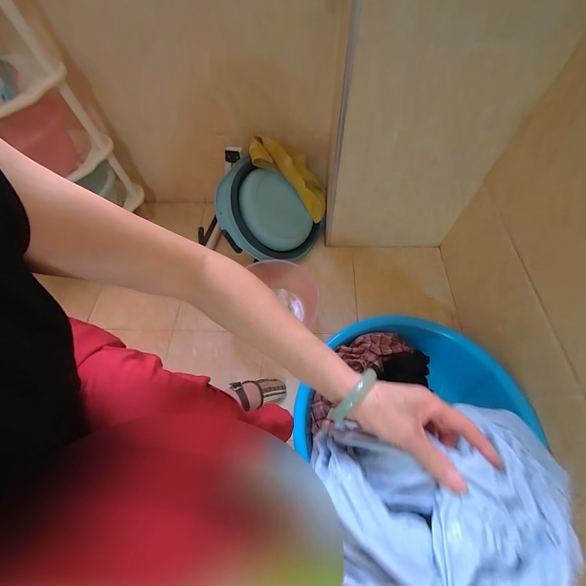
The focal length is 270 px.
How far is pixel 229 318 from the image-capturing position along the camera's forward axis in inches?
11.84

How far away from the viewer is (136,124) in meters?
0.87

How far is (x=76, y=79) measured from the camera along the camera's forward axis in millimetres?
735

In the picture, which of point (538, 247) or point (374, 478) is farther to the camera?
point (538, 247)

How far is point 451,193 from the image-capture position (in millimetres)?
777

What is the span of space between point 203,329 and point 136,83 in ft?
2.43

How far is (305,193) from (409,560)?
2.895ft

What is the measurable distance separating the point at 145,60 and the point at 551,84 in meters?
0.96

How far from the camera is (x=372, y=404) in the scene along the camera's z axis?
0.855 feet

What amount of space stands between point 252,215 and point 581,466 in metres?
0.89

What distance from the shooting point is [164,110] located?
32.98 inches

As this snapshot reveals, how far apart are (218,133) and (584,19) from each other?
2.843ft

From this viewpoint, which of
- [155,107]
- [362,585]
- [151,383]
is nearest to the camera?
[362,585]

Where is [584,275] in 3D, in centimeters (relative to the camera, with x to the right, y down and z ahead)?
(51.7, -3.1, 47.4)

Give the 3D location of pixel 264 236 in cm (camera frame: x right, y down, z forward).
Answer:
(-9.0, -17.7, 83.7)

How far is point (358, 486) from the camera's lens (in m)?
0.25

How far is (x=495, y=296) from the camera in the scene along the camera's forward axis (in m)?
0.67

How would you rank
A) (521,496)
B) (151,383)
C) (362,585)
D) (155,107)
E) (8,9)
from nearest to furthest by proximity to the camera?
(362,585) → (521,496) → (151,383) → (8,9) → (155,107)

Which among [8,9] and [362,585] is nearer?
[362,585]

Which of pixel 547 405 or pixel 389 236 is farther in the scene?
pixel 389 236

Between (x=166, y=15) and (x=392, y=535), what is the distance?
1.00 meters

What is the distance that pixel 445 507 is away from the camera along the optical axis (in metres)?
0.23

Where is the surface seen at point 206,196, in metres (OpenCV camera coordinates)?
(-0.362, -0.403, 1.119)
